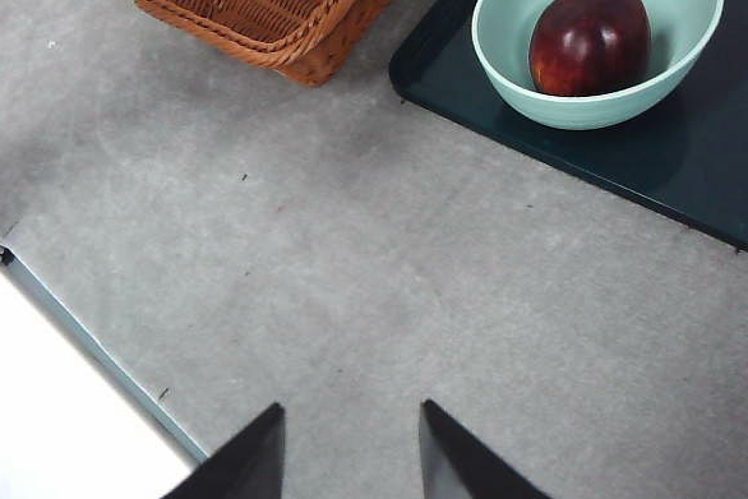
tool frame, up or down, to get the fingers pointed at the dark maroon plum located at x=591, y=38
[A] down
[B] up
[B] up

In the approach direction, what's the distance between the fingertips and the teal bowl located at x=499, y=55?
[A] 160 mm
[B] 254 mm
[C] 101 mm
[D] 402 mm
[B] 254 mm

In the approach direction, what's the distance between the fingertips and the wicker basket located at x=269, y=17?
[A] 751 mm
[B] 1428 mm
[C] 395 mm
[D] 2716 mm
[C] 395 mm

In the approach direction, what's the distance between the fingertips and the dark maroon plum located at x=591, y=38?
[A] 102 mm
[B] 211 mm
[B] 211 mm

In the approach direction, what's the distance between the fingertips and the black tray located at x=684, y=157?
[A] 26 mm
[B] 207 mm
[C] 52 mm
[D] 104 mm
[B] 207 mm

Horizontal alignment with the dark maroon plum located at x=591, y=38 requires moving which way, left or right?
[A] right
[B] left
[A] right

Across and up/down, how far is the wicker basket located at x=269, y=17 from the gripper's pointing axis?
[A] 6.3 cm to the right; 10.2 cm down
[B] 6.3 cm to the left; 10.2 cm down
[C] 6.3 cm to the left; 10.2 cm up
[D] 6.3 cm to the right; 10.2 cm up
[C] 6.3 cm to the left; 10.2 cm up

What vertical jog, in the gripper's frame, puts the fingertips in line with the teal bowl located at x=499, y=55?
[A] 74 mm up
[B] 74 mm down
[A] 74 mm up

